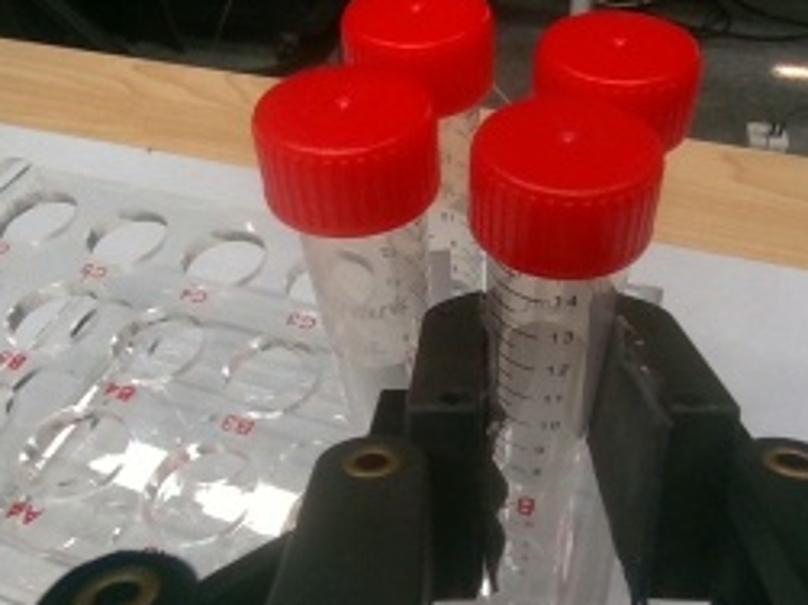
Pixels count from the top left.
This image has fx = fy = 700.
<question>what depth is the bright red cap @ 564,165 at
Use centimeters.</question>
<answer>Roughly 5.9 cm from the viewpoint.</answer>
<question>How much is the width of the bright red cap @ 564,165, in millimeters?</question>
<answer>The bright red cap @ 564,165: about 16 mm.</answer>
